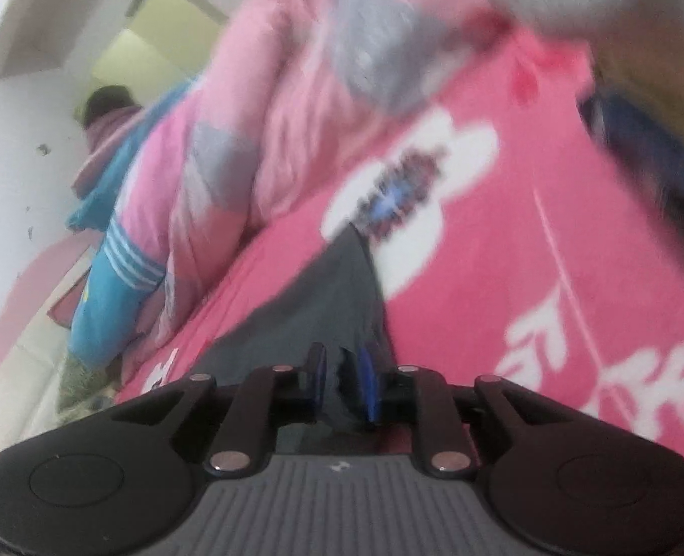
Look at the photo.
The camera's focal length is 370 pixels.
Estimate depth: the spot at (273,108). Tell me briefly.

In camera coordinates, the spot at (273,108) has a depth of 596 millimeters.

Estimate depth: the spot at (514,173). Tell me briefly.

In camera coordinates, the spot at (514,173) has a depth of 214 millimeters.

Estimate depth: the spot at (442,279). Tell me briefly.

In camera coordinates, the spot at (442,279) has a depth of 210 millimeters.

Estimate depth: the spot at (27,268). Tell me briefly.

In camera coordinates, the spot at (27,268) has a depth of 1145 millimeters.

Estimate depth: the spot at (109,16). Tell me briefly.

In camera coordinates, the spot at (109,16) has a depth of 1751 millimeters.

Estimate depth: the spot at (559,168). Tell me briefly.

In camera coordinates, the spot at (559,168) has a depth of 182 millimeters.

